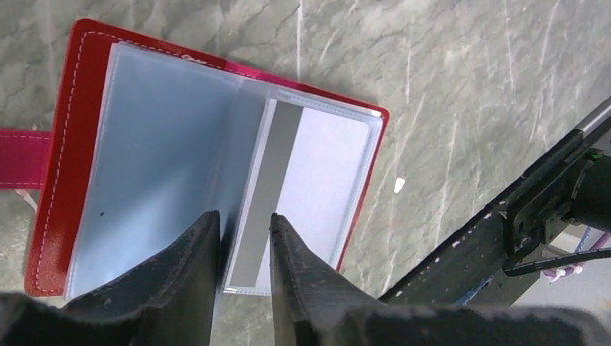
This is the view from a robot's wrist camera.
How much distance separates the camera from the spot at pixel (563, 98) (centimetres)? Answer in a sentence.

The z-distance from the camera to the spot at pixel (563, 98) is 36.7 cm.

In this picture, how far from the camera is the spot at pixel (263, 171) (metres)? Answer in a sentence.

From where the picture was taken, the spot at pixel (263, 171) is about 0.184 m away.

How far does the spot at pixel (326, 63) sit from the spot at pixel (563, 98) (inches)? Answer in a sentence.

A string stretched from the spot at pixel (563, 98) to the spot at pixel (326, 63) would measure 9.8 in.

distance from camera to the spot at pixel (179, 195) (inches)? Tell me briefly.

The spot at pixel (179, 195) sits 6.6 in from the camera.

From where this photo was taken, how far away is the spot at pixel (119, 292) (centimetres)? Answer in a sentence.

In camera coordinates, the spot at pixel (119, 292) has a depth of 7.7 cm.

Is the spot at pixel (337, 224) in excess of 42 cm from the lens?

No

